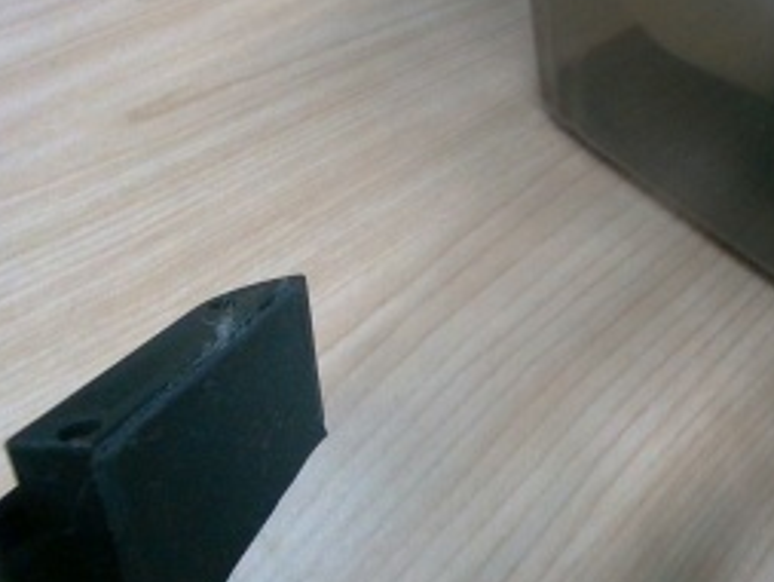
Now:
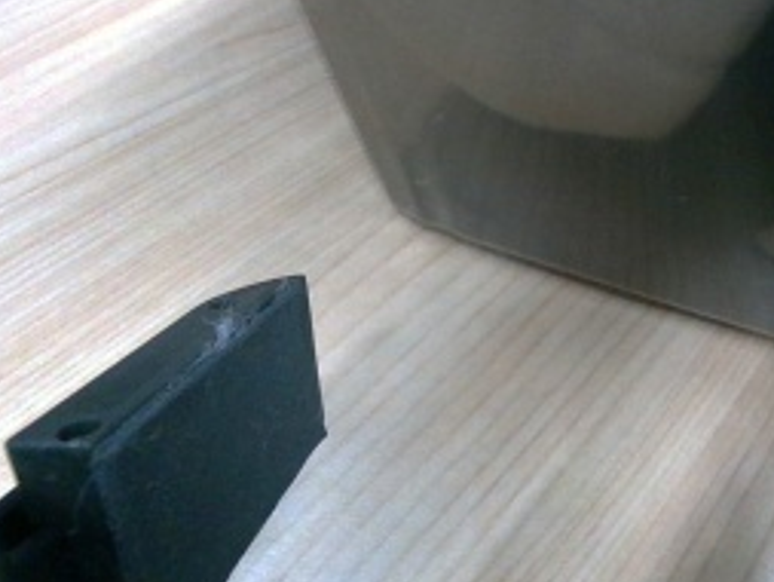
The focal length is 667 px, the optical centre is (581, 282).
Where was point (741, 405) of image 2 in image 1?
out of view
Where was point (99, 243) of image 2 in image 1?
[360, 124]
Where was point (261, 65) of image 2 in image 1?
out of view
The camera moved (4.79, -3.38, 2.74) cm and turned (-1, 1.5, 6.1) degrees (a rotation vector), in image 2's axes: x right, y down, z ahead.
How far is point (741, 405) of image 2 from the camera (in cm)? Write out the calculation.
Same point in image 1: out of view, so can't triangulate
Depth ≈ 15.2 cm
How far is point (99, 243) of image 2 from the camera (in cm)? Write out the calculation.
Same point in image 1: (360, 124)
Lens distortion: small
With the camera's turn undone = (360, 124) rotated by (1, -1.5, -6.1) degrees = (323, 136)
Disparity in x = 323 − 99 = 224 px
Pixels from centre = 323 − 581 = -258 px
Depth = (focal length × move right − pixels from centre × move ahead) ÷ disparity = (667 × 4.79 − (-258) × 2.74) ÷ 224 = (3194.93 − (-706.92)) ÷ 224 = 3901.85 ÷ 224 = 17.4 cm
